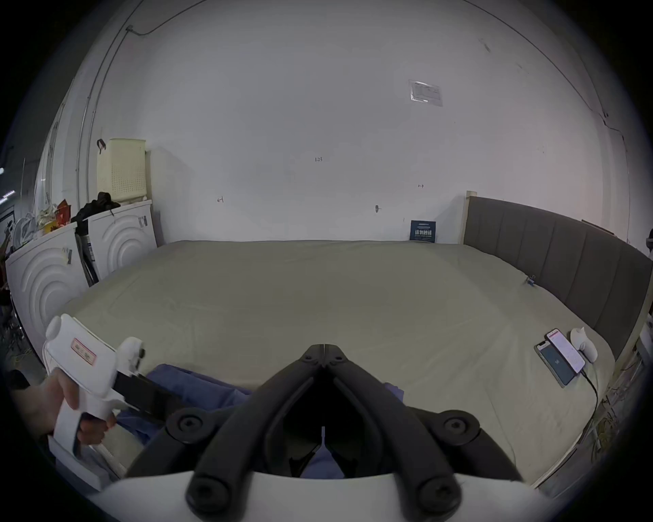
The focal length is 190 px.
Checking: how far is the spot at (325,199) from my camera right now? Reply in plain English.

The spot at (325,199) sits about 42.6 inches away.

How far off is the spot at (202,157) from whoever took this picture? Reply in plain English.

Looks like 38.8 inches.

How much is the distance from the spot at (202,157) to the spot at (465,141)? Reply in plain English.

Looks like 68.1 inches.

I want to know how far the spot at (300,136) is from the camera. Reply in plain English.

Its depth is about 37.4 inches.

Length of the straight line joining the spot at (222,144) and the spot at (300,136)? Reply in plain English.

Roughly 19.9 inches.

